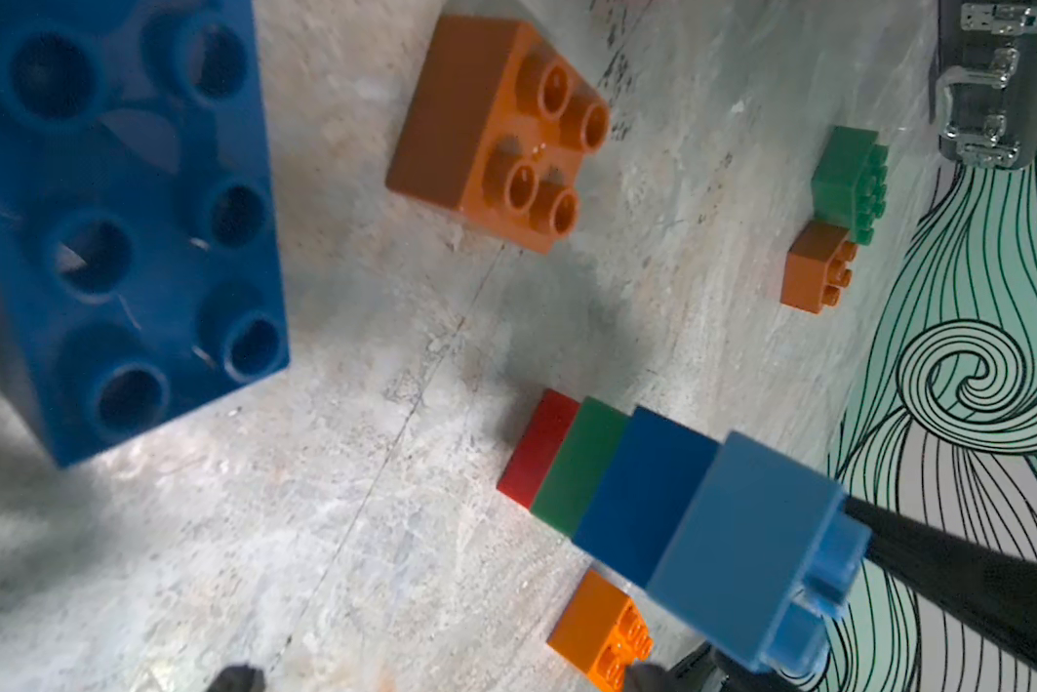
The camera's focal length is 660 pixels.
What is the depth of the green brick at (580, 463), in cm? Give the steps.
True span ≈ 3.2 cm
Opposite edges: (550, 525), (609, 407)
Span in pixels = √((609 - 550)² + (525 - 407)²) = 132 px
Distance from the camera = focal length × true span / span in pixels = 660 × 3.2 / 132 = 16.0 cm
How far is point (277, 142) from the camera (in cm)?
10.5
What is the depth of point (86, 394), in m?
0.07
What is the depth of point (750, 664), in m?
0.11
